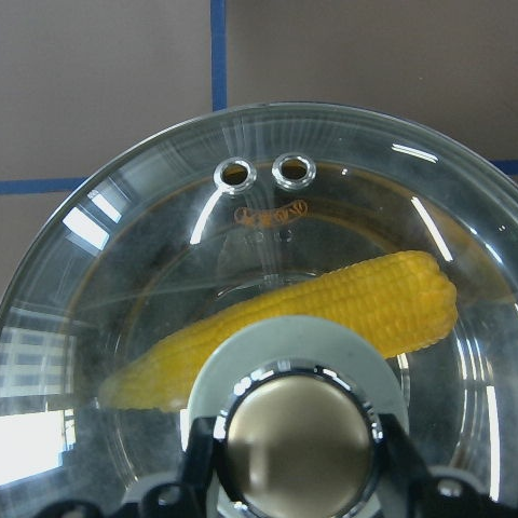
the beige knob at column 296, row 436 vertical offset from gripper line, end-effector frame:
1.3cm up
